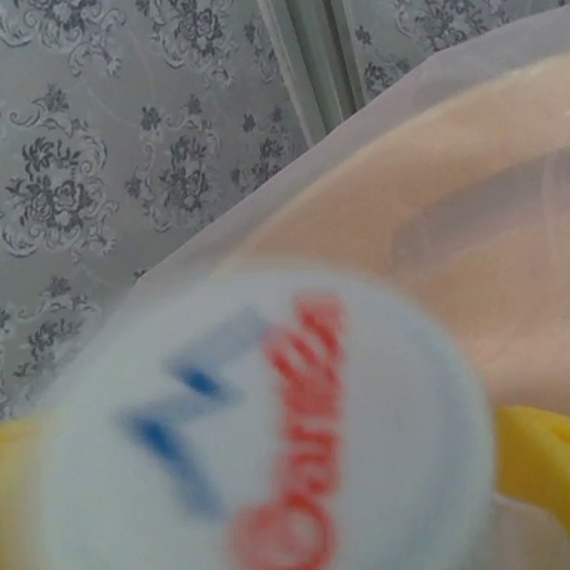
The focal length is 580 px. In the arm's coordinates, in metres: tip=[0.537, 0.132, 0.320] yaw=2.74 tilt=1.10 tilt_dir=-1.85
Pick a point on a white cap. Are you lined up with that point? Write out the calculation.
White cap: at (287, 423)
Spot straight below the gripper: (294, 439)
Error right in the picture ≈ 0.005 m
Error up in the picture ≈ -0.006 m (as if seen from straight overhead; perspective puts the point's pixel above the landing spot)
Picture right, in the arm's axes = (cos(yaw), sin(yaw)) = (cos(2.74), sin(2.74)) = (-0.920, 0.391)
Picture up, in the arm's axes = (-sin(yaw), cos(yaw)) = (-0.391, -0.920)
Move = error right × picture right + error up × picture up = 0.005 × (-0.920, 0.391) + (-0.006) × (-0.391, -0.920) = (-0.002, 0.007) m
New position = tip + move = (0.537, 0.132) + (-0.002, 0.007) = (0.535, 0.139) m
Length of the move = √((-0.002)² + 0.007²) = 0.007 m
Lined up (within 0.02 m)? 0.007 < 0.02, so yes
